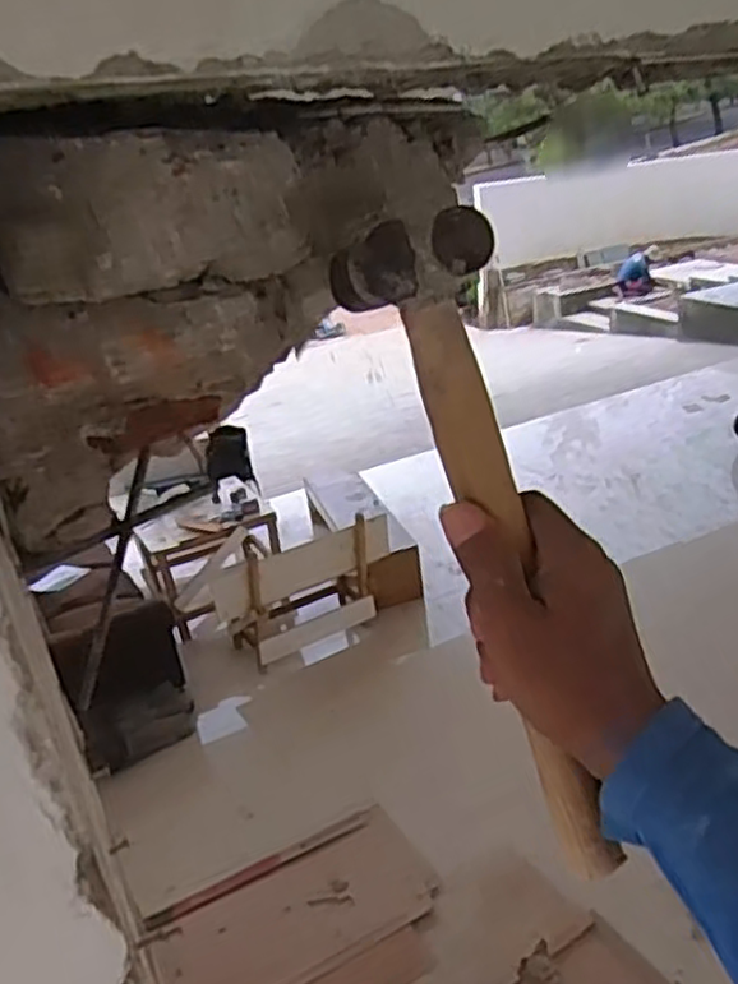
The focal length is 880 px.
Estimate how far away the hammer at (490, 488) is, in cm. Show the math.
Opposite edges: (445, 209), (587, 877)
Physical size parallel to the image plane: about 31.0 cm
Size in the image = sqrt((587 - 445)^2 + (877 - 209)^2) = 683 px
Depth = focal length * physical size / size in the image = 880 * 31.0 / 683 = 39.9 cm
